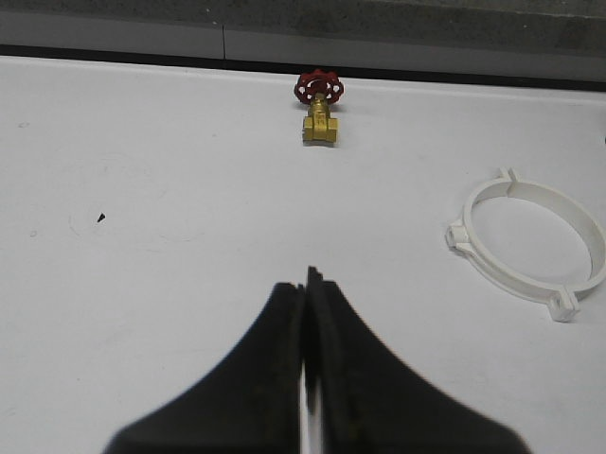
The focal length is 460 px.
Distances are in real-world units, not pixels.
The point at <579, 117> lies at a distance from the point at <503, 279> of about 10.8in.
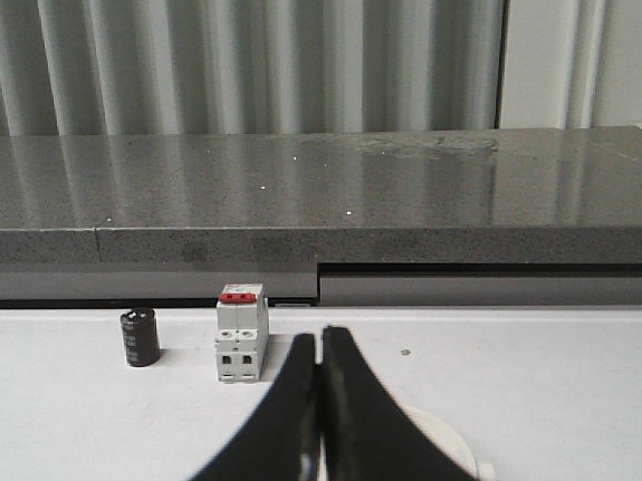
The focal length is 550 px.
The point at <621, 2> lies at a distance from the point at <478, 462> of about 38.0in.
